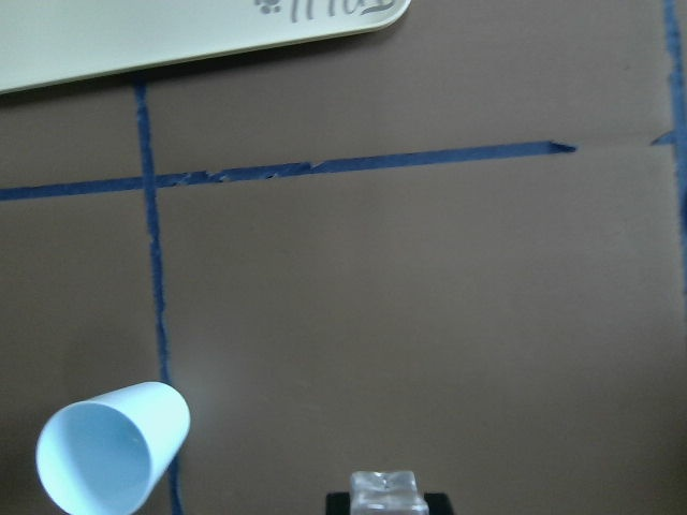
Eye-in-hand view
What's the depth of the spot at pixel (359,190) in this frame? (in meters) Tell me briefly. Roughly 0.372 metres.
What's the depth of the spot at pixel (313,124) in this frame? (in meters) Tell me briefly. Roughly 0.373 metres.
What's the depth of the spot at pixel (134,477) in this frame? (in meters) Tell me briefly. Roughly 0.344 metres.
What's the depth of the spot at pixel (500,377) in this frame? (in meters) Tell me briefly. Roughly 0.367 metres.
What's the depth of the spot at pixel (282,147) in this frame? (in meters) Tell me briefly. Roughly 0.376 metres.
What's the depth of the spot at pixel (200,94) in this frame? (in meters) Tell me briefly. Roughly 0.380 metres.
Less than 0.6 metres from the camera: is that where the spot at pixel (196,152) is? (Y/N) Y.
